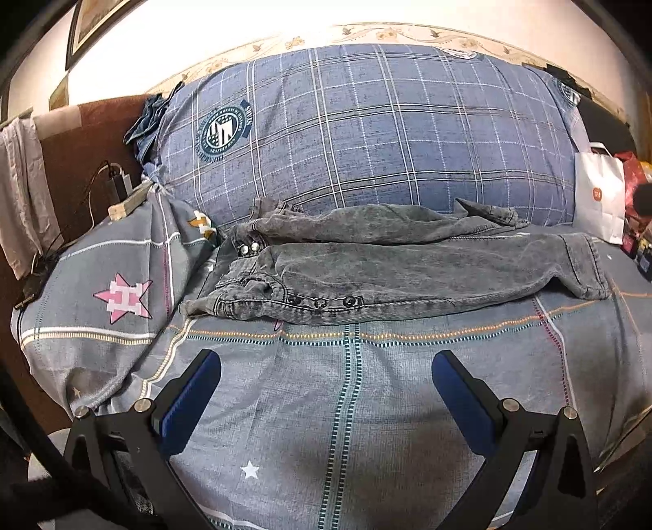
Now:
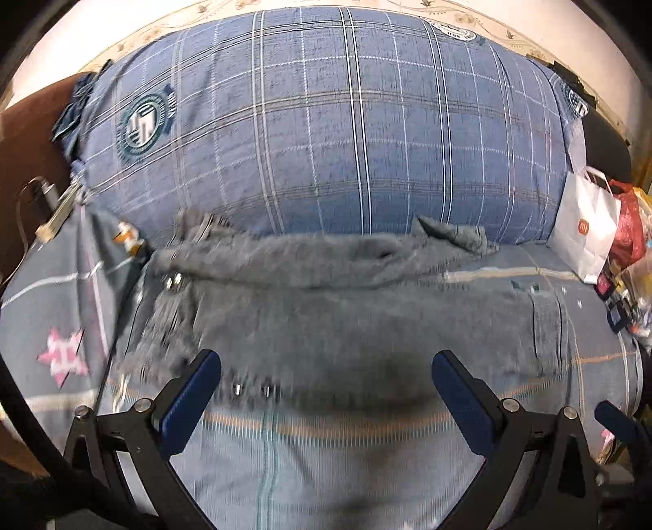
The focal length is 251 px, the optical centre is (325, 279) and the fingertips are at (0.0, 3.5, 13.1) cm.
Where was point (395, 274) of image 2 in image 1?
[446, 232]
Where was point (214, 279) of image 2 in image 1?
[292, 239]
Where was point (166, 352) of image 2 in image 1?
[246, 286]
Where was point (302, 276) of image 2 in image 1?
[371, 232]
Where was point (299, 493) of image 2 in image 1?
[385, 399]
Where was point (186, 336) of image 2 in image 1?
[266, 274]
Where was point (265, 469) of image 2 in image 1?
[347, 375]
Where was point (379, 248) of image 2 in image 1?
[431, 214]
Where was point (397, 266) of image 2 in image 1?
[447, 227]
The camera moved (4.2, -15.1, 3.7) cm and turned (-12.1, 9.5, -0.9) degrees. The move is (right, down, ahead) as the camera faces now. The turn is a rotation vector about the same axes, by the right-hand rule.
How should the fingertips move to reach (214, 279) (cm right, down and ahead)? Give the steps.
Same point in image 1: (292, 239)
Lens distortion: small
With the camera's turn undone = (292, 239) rotated by (12.1, -9.5, 0.9) degrees = (246, 178)
Shift in y = 178 - 279 = -101 px
Pixels from centre = 178 - 279 = -101 px
Depth = (focal length · move down - pixels from centre · move ahead) / shift = (251 · (-15.1) - (-101) · 3.7) / (-101) = (-3790.1 - (-373.7)) / (-101) = -3416.4 / (-101) = 33.8 cm
Right of the camera ≈ -16.1 cm
Down from the camera ≈ 0.0 cm
Offset = (right, down, depth) - fingertips = (-16.1, 0.0, 33.8) - (0.0, 3.5, 13.1) = (-16.1, -3.5, 20.7) cm
If I closed now, would that point be between the fingertips? no
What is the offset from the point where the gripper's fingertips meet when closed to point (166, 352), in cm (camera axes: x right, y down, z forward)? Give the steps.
Same point in image 1: (246, 286)
Lens distortion: too large to triangulate
Depth ≈ 25.9 cm
Right of the camera ≈ -19.8 cm
Down from the camera ≈ 9.2 cm
Offset = (right, down, depth) - fingertips = (-19.8, 9.2, 25.9) - (0.0, 3.5, 13.1) = (-19.8, 5.7, 12.8) cm
If I closed now, would that point be between the fingertips? no
